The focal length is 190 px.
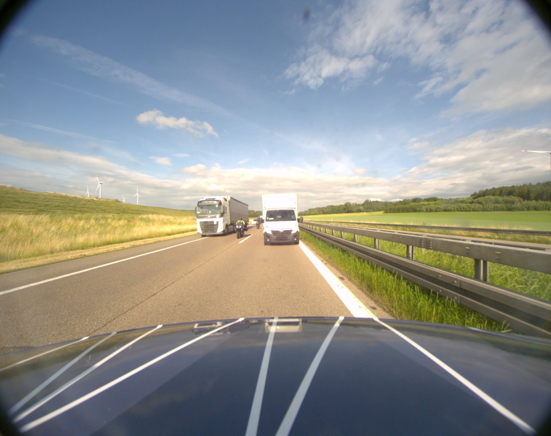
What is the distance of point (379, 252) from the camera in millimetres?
5745

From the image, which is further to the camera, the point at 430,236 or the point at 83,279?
the point at 430,236

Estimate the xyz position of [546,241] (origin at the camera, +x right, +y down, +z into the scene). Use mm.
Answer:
(16021, 1272, 11501)

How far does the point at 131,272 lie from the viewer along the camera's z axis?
6.48m

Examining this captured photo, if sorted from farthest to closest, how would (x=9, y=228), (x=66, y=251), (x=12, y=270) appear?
1. (x=9, y=228)
2. (x=66, y=251)
3. (x=12, y=270)

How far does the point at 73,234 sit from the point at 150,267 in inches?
661

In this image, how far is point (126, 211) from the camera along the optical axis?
54.2m

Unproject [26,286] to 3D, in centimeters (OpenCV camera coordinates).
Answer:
(-705, 187, 545)

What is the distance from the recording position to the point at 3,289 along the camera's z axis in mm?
5266

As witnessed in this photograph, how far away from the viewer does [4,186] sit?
184 ft

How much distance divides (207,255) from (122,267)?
314 centimetres

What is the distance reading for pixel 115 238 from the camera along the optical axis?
15.3 metres

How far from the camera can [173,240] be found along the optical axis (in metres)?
16.7

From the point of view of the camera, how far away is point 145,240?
57.8 ft

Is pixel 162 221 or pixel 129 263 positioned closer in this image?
pixel 129 263

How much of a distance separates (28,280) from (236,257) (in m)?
6.51

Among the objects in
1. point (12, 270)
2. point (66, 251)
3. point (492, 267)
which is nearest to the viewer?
point (492, 267)

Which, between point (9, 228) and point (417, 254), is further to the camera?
point (9, 228)

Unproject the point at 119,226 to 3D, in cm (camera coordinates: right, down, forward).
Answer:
(-2182, 91, 2683)

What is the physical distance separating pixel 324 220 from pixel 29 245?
64.5m

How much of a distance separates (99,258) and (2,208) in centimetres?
3329

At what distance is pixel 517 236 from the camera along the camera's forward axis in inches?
528

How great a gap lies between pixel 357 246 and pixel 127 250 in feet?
43.0
